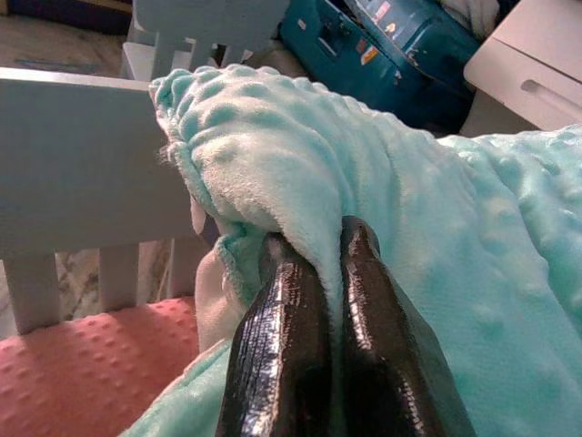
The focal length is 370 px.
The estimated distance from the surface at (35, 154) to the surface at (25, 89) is 0.063 m.
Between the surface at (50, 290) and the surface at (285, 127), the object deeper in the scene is the surface at (50, 290).
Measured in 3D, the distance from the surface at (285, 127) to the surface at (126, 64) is 1.145 m.
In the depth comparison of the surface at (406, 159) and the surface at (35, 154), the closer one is the surface at (406, 159).
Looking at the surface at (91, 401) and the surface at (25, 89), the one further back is the surface at (91, 401).
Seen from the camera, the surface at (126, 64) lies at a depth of 1.062 m.
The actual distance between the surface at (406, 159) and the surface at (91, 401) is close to 0.443 m.
